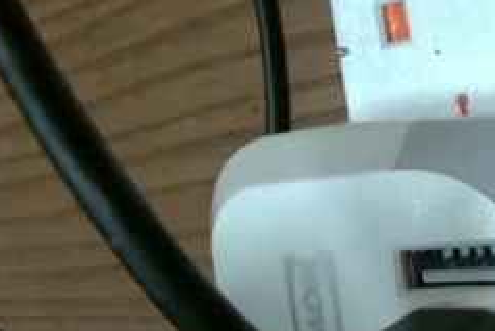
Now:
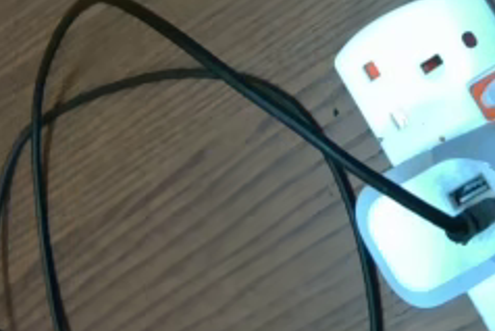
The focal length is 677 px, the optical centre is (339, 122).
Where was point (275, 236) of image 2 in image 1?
[155, 142]
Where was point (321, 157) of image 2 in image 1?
[260, 42]
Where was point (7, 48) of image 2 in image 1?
out of view
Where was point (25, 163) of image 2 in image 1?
out of view
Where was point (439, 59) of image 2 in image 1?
out of view
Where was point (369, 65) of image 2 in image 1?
out of view
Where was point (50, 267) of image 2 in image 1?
out of view
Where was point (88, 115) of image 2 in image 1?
out of view
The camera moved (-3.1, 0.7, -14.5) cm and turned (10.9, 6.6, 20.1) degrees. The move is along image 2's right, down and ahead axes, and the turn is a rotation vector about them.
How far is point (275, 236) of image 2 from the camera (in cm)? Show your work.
Match in image 1: (155, 142)
Lens distortion: small
Corrected for the turn = (155, 142) rotated by (-10.9, -6.6, -20.1) degrees = (105, 356)
Disparity in x = 105 − 275 = -170 px
Pixels from centre = 105 − 339 = -234 px
Depth = (focal length × move right − pixels from centre × move ahead) ÷ disparity = (677 × (-3.1) − (-234) × (-14.5)) ÷ (-170) = (-2098.7 − 3393) ÷ (-170) = -5491.7 ÷ (-170) = 32.3 cm
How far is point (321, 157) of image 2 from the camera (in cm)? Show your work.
Match in image 1: (260, 42)
Lens distortion: small
Corrected for the turn = (260, 42) rotated by (-10.9, -6.6, -20.1) degrees = (180, 215)
Disparity in x = 180 − 321 = -141 px
Pixels from centre = 180 − 339 = -159 px
Depth = (focal length × move right − pixels from centre × move ahead) ÷ disparity = (677 × (-3.1) − (-159) × (-14.5)) ÷ (-141) = (-2098.7 − 2305.5) ÷ (-141) = -4404.2 ÷ (-141) = 31.2 cm
